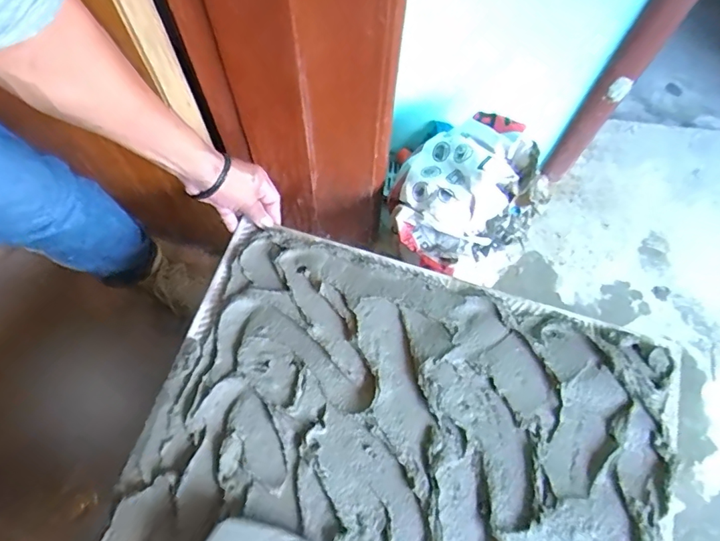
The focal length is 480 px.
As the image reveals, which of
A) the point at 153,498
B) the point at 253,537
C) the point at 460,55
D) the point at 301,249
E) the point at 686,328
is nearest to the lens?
the point at 253,537

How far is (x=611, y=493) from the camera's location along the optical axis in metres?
0.521

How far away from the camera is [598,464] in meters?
0.535

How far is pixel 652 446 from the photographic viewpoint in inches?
21.38

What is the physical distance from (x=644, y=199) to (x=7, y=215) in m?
1.094

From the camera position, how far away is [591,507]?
1.679 feet

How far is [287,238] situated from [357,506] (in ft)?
1.106

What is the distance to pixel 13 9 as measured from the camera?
1.111 ft

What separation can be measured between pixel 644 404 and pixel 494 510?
0.216 m

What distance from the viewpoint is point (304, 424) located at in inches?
21.49

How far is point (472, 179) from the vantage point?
71.6 cm

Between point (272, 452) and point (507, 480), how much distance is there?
0.864 feet

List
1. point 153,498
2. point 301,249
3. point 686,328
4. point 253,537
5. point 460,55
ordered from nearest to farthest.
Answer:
1. point 253,537
2. point 153,498
3. point 301,249
4. point 460,55
5. point 686,328

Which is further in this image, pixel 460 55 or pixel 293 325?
pixel 460 55

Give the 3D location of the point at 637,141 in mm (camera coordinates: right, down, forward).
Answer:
(591, -275, 1021)

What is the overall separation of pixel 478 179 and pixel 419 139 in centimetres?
32.5

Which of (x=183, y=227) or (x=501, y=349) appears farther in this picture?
(x=183, y=227)

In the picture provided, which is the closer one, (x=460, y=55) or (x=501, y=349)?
(x=501, y=349)

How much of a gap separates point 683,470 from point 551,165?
58.8cm

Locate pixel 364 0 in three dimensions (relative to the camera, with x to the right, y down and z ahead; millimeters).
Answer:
(4, -275, 487)

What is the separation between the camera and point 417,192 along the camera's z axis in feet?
2.507

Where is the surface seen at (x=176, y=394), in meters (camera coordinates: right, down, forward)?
(-0.215, 0.146, 0.562)

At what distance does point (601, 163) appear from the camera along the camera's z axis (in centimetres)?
103.4
